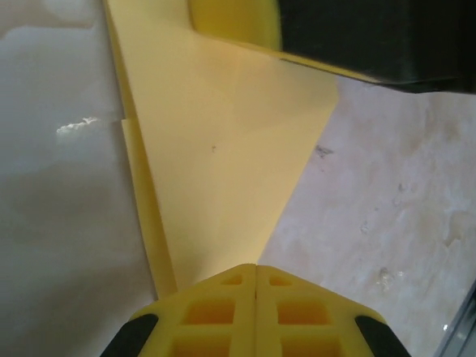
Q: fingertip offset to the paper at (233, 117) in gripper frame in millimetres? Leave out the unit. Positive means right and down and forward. (-9, -36, +44)
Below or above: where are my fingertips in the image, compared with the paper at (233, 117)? below
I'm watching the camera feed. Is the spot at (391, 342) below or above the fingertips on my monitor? below
